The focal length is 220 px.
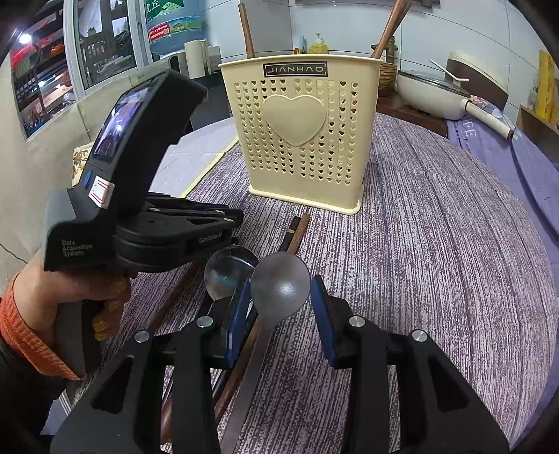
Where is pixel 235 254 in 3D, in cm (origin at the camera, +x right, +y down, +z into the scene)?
(-3.3, 2.2, 16.1)

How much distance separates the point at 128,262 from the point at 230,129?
416mm

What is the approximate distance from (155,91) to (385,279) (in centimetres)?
20.0

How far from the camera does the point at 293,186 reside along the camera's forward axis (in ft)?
0.741

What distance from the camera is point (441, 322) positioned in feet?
0.403

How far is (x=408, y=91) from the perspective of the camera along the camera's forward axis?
1.631ft

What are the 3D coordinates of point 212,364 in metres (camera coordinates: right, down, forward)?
(-0.024, 0.051, 0.063)

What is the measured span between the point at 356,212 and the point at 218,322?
0.596ft

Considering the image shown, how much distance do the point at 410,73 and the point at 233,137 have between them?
602mm

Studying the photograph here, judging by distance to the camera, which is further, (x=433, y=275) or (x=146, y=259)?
(x=433, y=275)

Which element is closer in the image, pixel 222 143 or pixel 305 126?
pixel 305 126

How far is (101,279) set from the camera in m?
0.074

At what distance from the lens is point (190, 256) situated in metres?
0.100

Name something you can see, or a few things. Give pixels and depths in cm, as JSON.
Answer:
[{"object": "grey metal spoon", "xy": [281, 284], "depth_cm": 12.2}, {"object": "cream perforated utensil holder", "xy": [300, 136], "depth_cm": 17.8}]

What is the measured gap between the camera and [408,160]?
11.35 inches

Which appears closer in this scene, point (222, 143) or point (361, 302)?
point (361, 302)

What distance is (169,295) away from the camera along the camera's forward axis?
0.166 m

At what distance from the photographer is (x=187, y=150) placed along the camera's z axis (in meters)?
0.376
